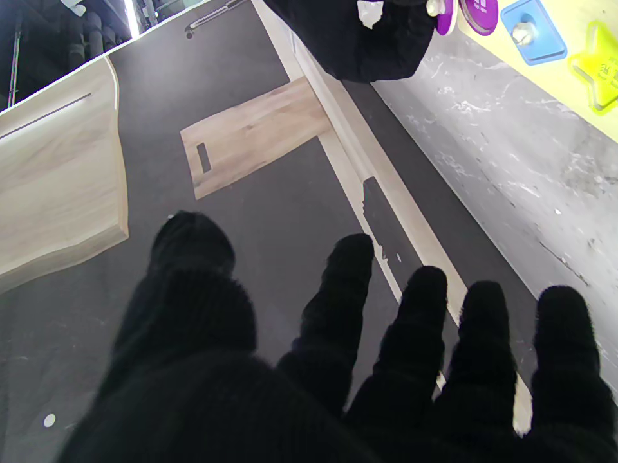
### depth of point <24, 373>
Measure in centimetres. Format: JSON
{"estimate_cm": 64.4}

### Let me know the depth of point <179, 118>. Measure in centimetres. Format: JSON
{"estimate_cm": 82.0}

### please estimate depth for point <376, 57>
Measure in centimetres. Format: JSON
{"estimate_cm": 26.7}

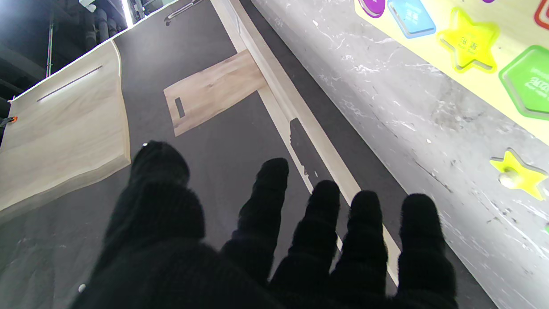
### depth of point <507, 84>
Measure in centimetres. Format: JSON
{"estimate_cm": 15.6}

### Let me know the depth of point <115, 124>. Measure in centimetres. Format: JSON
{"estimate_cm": 75.1}

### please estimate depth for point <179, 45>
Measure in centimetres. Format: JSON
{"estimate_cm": 84.7}

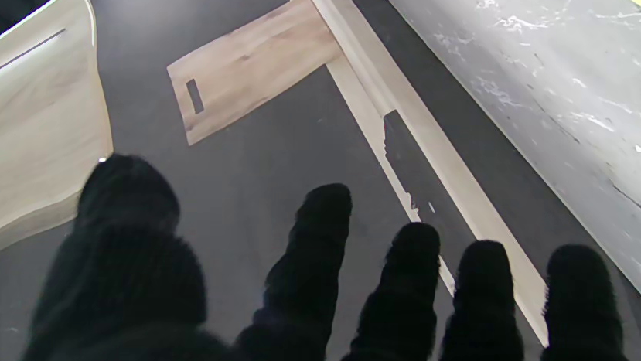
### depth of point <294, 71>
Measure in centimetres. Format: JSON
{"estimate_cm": 70.0}

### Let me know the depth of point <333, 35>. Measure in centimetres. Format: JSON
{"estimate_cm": 70.4}

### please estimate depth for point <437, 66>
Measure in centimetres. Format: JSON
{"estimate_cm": 53.4}

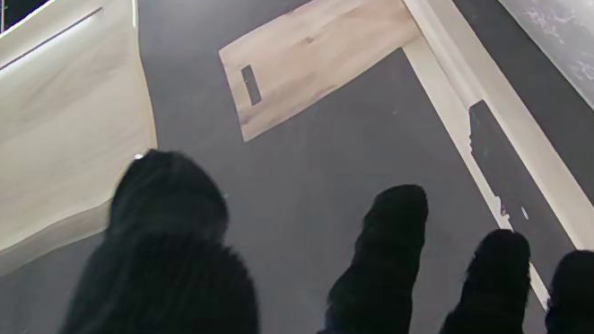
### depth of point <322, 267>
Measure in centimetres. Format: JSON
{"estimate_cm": 59.9}

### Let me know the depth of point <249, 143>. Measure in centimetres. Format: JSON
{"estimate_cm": 73.6}

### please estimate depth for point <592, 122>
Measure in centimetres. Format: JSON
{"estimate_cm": 43.6}

